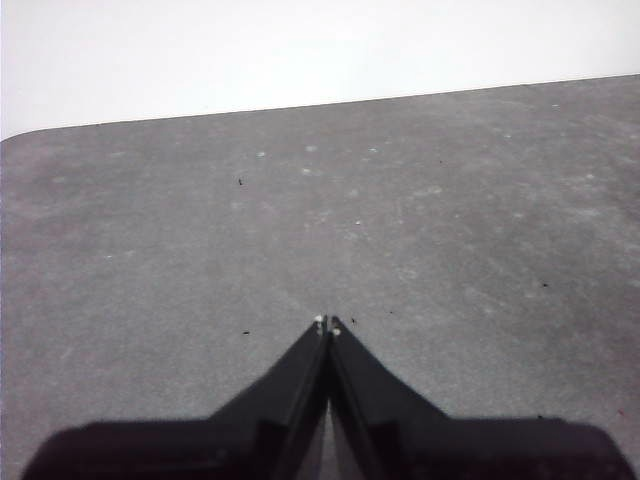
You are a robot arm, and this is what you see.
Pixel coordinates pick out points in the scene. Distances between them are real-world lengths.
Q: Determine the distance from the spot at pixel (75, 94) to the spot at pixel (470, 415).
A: 69.8 centimetres
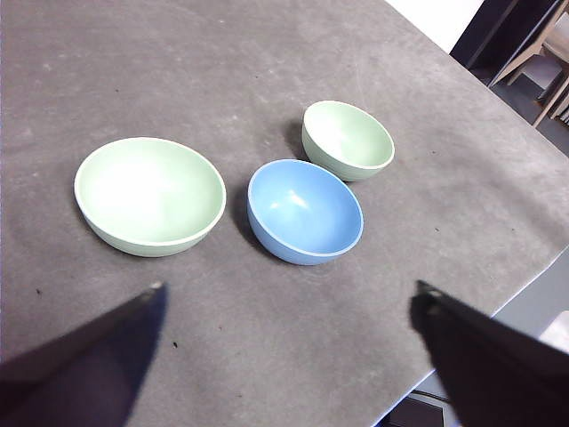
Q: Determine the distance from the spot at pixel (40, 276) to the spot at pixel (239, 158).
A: 27.2 centimetres
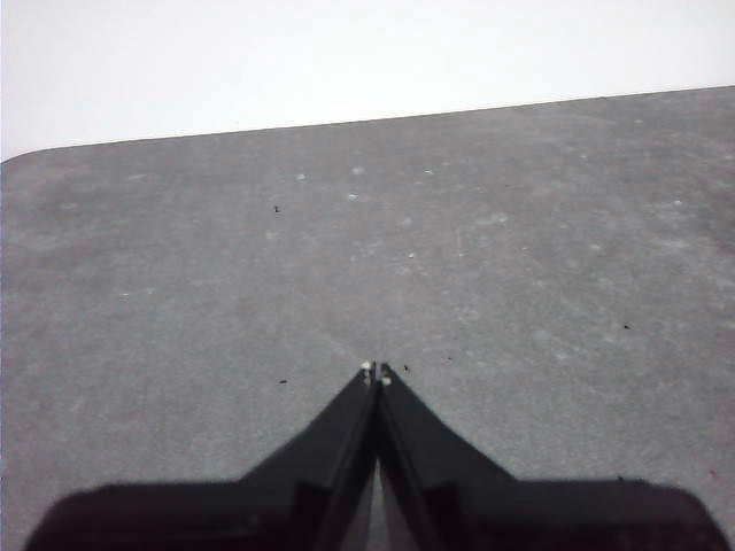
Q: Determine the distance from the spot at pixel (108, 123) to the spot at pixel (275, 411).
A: 57.3 centimetres
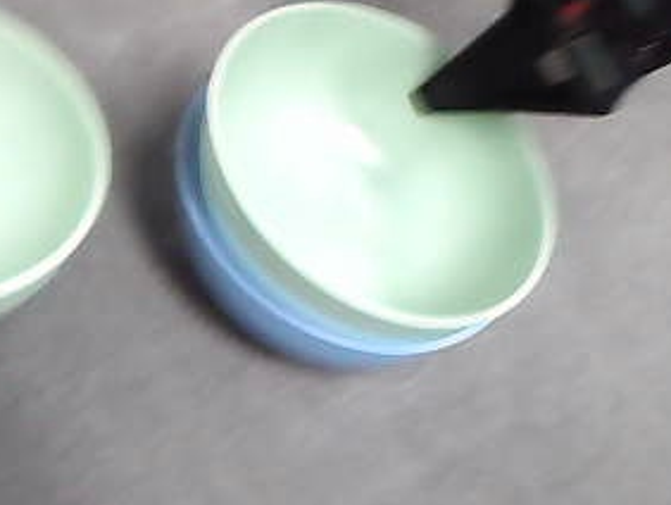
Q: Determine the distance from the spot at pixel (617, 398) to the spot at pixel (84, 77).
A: 27.1 centimetres
